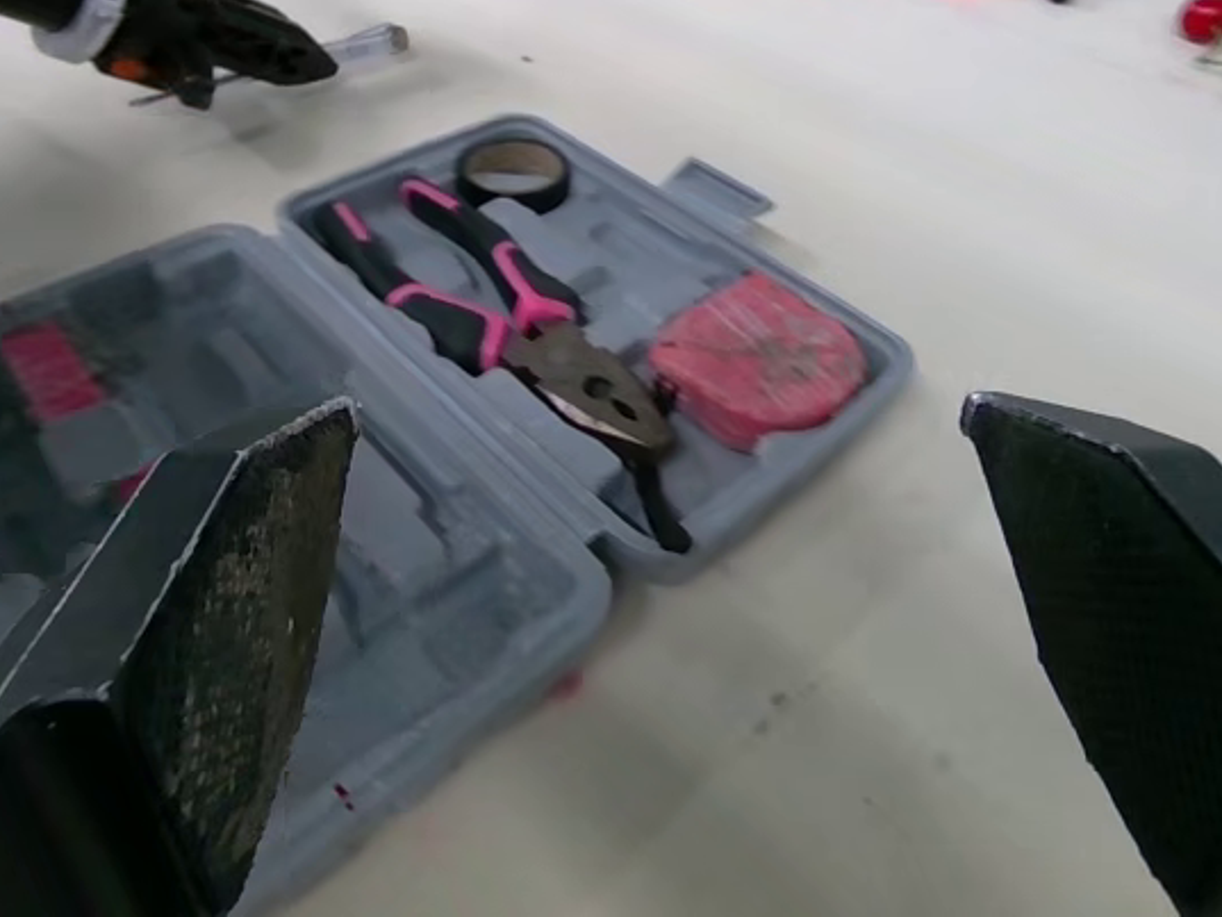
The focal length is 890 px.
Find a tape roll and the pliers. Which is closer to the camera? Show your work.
Tape roll: at (522, 171), depth ≈ 33.8 cm
Pliers: at (588, 387), depth ≈ 25.7 cm
Compare the depths: 25.7 < 33.8
Closer: pliers
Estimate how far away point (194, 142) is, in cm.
36.9
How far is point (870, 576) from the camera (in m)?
0.223
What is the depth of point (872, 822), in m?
0.183
